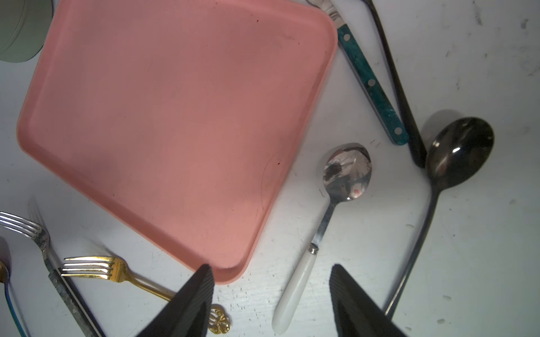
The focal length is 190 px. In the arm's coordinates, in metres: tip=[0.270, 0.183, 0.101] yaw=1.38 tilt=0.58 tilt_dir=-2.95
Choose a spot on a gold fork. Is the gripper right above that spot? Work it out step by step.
Gold fork: at (98, 267)
Spot straight below the gripper: (294, 229)
Error right in the image: about -0.247 m
Error up in the image: about -0.059 m
Image right, in the arm's axes = (cos(yaw), sin(yaw)) = (cos(1.38), sin(1.38)) = (0.190, 0.982)
Image up, in the arm's axes = (-sin(yaw), cos(yaw)) = (-0.982, 0.190)
Move = error right * image right + error up * image up = -0.247 * (0.190, 0.982) + (-0.059) * (-0.982, 0.190) = (0.011, -0.254) m
Target = tip + move = (0.270, 0.183) + (0.011, -0.254) = (0.281, -0.071) m
Distance to move = sqrt(0.011^2 + (-0.254)^2) = 0.254 m
Lined up (within 0.02 m)? 0.254 >= 0.02, so no
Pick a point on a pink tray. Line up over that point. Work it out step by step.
Pink tray: at (173, 91)
Spot straight below the gripper: (294, 229)
Error right in the image: about -0.142 m
Error up in the image: about 0.142 m
Image right, in the arm's axes = (cos(yaw), sin(yaw)) = (cos(1.38), sin(1.38)) = (0.190, 0.982)
Image up, in the arm's axes = (-sin(yaw), cos(yaw)) = (-0.982, 0.190)
Move = error right * image right + error up * image up = -0.142 * (0.190, 0.982) + 0.142 * (-0.982, 0.190) = (-0.166, -0.112) m
Target = tip + move = (0.270, 0.183) + (-0.166, -0.112) = (0.104, 0.071) m
Distance to move = sqrt((-0.166)^2 + (-0.112)^2) = 0.200 m
Lined up before the move (within 0.02 m)? 0.200 >= 0.02, so no
